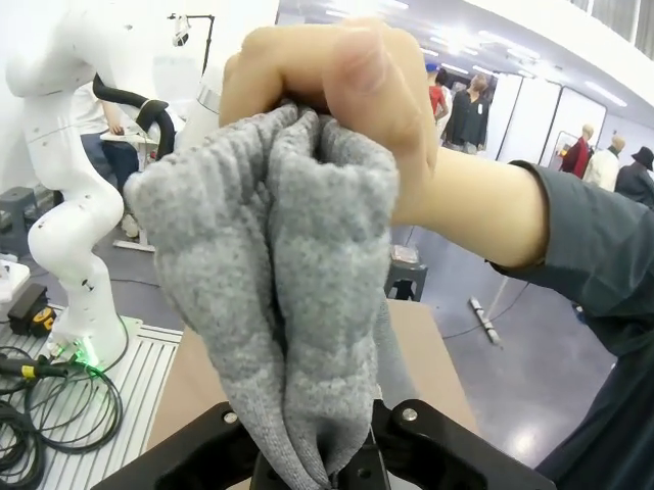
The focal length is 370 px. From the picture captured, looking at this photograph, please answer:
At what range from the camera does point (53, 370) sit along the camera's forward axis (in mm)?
602

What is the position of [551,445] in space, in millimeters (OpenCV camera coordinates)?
(1201, 1019, 1550)

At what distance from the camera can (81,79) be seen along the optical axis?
0.522 metres

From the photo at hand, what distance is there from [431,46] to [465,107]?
234.4 cm

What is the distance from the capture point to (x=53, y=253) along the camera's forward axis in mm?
531

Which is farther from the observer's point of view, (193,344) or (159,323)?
(159,323)

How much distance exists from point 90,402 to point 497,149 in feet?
20.060

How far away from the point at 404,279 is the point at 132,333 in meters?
1.606

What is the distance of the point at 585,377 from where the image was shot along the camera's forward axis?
203.9 cm

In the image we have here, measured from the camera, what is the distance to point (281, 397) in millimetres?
74

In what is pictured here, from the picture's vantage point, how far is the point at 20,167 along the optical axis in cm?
221.9

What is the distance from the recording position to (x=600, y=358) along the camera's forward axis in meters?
2.234

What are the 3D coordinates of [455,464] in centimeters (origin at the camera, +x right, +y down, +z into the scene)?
(3.1, 5.0, 7.6)

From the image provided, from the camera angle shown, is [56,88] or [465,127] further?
[465,127]

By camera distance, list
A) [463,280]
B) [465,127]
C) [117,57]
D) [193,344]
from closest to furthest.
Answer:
1. [117,57]
2. [193,344]
3. [463,280]
4. [465,127]

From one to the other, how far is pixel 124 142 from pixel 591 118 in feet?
17.516

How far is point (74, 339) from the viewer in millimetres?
685
